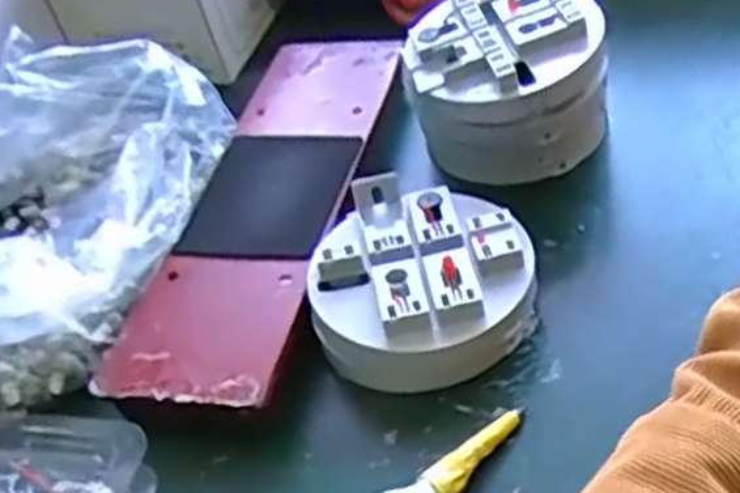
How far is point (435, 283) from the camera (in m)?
0.42
